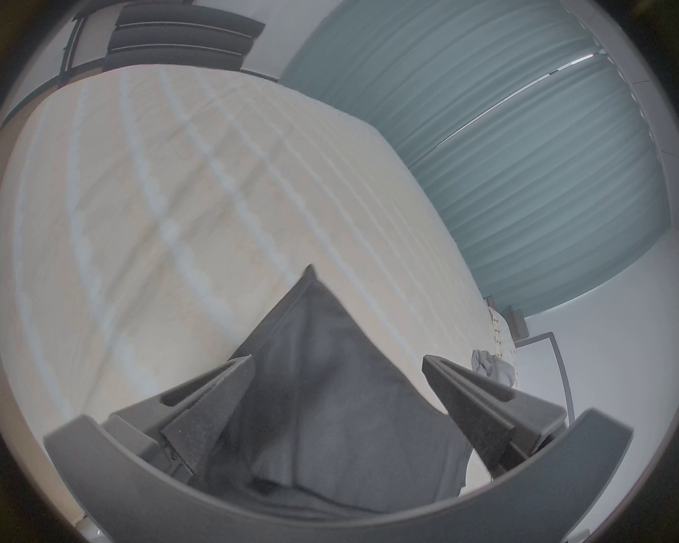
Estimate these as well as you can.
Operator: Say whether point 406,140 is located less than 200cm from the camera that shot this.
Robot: yes
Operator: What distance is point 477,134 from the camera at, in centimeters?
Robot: approximately 87.5cm
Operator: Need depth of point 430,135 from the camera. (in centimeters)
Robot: approximately 103.7cm
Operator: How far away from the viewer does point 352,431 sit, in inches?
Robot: approximately 6.0in
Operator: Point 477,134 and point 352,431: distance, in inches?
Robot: approximately 63.9in
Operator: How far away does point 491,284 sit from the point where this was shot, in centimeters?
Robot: approximately 130.7cm
